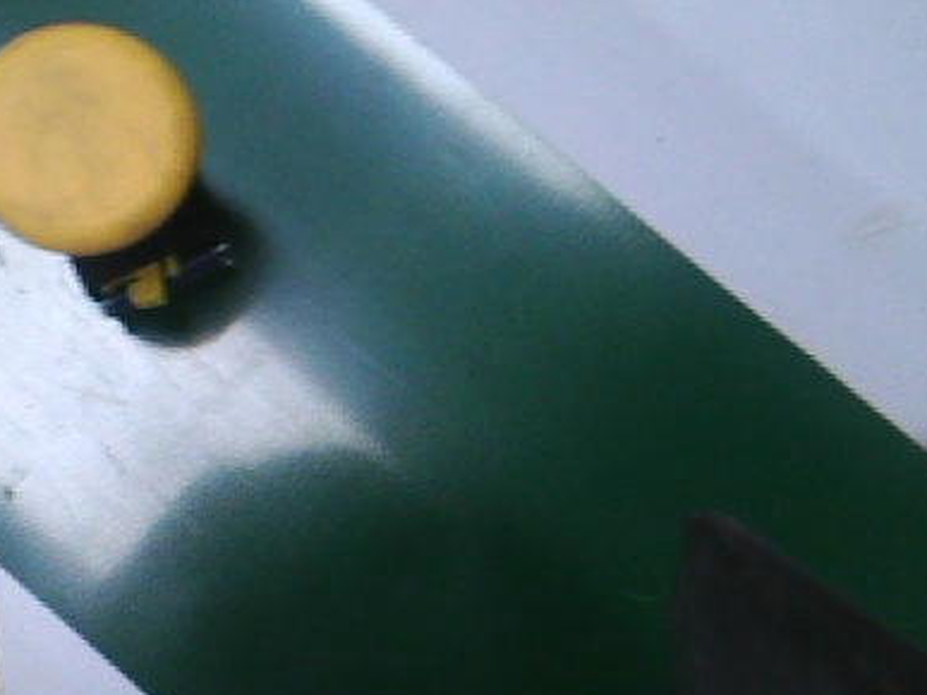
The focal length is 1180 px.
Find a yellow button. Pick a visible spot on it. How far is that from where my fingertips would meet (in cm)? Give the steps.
Where the fingertips would meet: pixel (353, 622), depth ≈ 11.7 cm
Yellow button: pixel (82, 140), depth ≈ 18.6 cm
Forward = object depth - fingertip depth = 18.6 - 11.7 = 6.9 cm
Right of the fingertips ≈ -4.1 cm
Down from the fingertips ≈ -5.7 cm
Straight-line distance = √(forward² + right² + down²) = √(6.9² + (-4.1)² + (-5.7)²) = 9.8 cm
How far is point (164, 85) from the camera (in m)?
0.188
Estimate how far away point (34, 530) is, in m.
0.249
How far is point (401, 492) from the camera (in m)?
0.251
